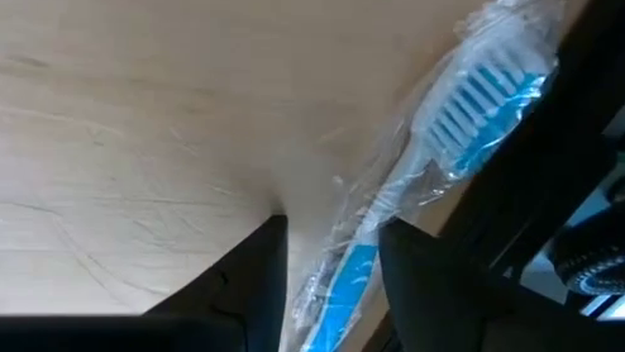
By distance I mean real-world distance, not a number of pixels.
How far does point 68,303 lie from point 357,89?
0.282ft

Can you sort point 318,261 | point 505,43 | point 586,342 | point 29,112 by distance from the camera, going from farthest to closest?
point 318,261
point 505,43
point 29,112
point 586,342

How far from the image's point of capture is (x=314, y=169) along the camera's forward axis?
95 millimetres

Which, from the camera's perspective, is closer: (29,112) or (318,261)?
(29,112)

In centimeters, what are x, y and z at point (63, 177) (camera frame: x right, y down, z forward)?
(-4.8, 0.0, 7.7)

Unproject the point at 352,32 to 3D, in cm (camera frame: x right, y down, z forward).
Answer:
(0.7, -2.7, 7.6)

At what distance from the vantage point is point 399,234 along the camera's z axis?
9.5 centimetres

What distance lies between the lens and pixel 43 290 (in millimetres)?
93

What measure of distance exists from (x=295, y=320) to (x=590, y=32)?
11.0 centimetres

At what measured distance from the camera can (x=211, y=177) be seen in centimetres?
8.7

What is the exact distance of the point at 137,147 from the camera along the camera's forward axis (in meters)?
0.077

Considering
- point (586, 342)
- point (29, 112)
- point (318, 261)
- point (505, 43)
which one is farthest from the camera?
point (318, 261)

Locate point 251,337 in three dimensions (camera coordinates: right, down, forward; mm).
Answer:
(-9, 24, 62)

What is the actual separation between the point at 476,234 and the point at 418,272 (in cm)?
4.3

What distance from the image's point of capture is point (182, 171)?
0.276 ft

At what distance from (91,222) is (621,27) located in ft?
0.404

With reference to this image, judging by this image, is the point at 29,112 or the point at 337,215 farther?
the point at 337,215

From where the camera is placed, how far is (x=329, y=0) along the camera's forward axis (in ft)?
0.232

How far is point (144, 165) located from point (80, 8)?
3.1 cm

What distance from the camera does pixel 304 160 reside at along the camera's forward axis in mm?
92

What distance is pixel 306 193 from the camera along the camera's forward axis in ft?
0.324

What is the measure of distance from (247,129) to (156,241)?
3.6 cm
